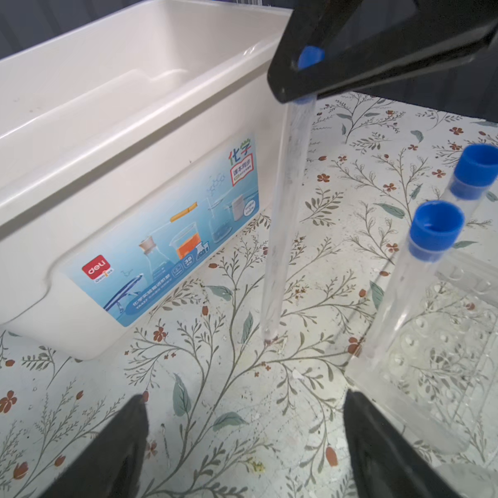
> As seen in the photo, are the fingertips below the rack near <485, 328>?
yes
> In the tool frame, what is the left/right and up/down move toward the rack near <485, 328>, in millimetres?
right 200 millimetres; down 70 millimetres
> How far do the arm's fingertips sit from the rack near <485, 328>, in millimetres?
241 millimetres
